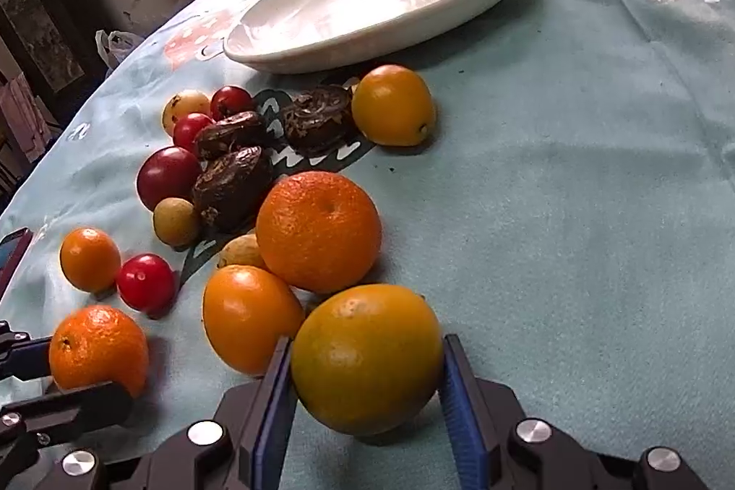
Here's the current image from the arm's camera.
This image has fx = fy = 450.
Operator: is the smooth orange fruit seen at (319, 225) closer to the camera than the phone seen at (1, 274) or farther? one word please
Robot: closer
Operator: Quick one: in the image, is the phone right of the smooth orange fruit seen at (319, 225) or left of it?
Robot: left
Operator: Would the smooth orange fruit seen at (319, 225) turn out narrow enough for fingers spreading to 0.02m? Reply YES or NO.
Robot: NO
